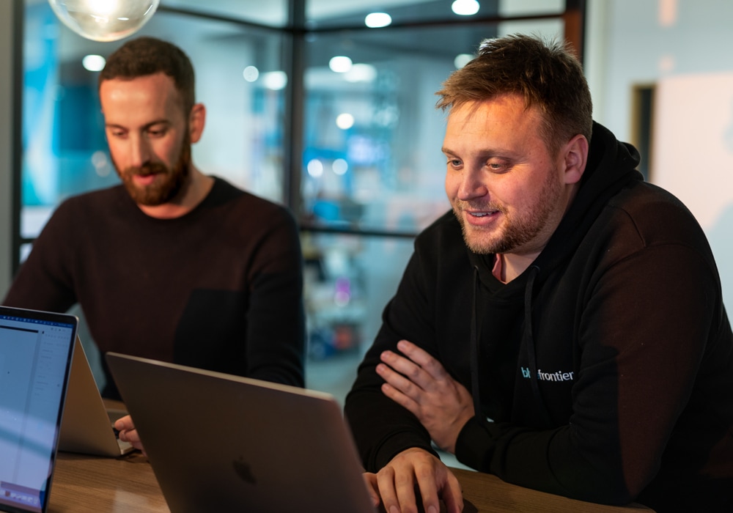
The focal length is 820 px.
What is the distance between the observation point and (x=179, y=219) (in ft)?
7.48

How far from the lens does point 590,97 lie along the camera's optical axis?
1.65 metres

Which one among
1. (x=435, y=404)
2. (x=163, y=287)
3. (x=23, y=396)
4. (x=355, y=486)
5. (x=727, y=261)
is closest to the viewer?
(x=355, y=486)

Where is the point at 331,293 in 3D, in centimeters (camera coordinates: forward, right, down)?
(474, -20, 21)

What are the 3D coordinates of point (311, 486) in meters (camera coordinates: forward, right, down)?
(1.05, -0.07, 0.29)

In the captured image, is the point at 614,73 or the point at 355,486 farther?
the point at 614,73

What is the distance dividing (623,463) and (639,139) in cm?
246

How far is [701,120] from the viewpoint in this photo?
10.9ft

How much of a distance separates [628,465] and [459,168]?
626 millimetres

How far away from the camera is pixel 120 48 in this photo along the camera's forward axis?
220 centimetres

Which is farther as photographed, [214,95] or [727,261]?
[214,95]

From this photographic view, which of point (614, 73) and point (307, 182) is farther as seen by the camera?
point (307, 182)

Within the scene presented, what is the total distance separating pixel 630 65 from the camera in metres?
3.58

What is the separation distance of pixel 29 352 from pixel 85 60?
2860 mm

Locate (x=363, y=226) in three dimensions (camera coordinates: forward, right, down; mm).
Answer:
(4559, -18, -165)

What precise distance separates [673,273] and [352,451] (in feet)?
2.38

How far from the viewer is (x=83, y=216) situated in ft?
7.72

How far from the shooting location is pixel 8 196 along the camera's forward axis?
3.43 m

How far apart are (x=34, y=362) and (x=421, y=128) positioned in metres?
3.31

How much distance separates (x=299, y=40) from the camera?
4762 millimetres

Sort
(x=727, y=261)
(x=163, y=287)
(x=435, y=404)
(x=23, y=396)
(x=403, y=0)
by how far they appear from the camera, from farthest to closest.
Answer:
(x=403, y=0), (x=727, y=261), (x=163, y=287), (x=435, y=404), (x=23, y=396)

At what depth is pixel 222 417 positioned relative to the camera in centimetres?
104

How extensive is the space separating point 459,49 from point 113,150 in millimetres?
2387
